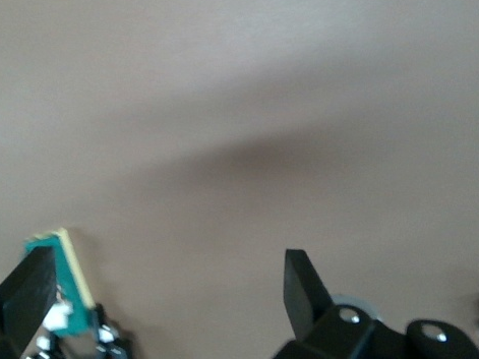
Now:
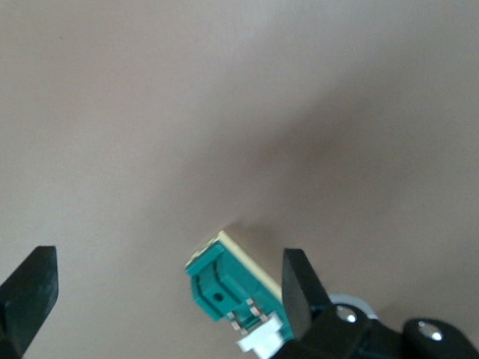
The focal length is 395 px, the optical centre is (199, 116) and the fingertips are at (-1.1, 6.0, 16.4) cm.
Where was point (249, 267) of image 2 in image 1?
[70, 263]
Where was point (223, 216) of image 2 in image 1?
[72, 218]
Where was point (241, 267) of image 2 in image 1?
[64, 260]
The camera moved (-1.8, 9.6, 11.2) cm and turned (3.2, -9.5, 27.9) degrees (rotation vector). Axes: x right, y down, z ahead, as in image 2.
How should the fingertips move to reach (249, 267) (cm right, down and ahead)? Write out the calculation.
Same point in image 1: (70, 263)
Lens distortion: small
Corrected for the turn = (70, 263) rotated by (-3.2, 9.5, -27.9) degrees = (222, 312)
Disparity in y = 312 − 267 = 45 px
Pixels from centre = 312 − 116 = 196 px
Depth = (focal length × move down − pixels from centre × move ahead) ÷ disparity = (395 × 9.6 − 196 × 11.2) ÷ 45 = (3792 − 2195.2) ÷ 45 = 1596.8 ÷ 45 = 35.5 cm
Right of the camera = (x − centre x) × depth ÷ focal length = (249 − 199) × 35.5 ÷ 395 = 4.5 cm
Down from the camera = (y − centre y) × depth ÷ focal length = (267 − 116) × 35.5 ÷ 395 = 13.6 cm
Offset = (right, down, depth) − fingertips = (4.5, 13.6, 35.5) − (-1.1, 6.0, 16.4) = (5.6, 7.6, 19.1) cm
Between the fingers? no
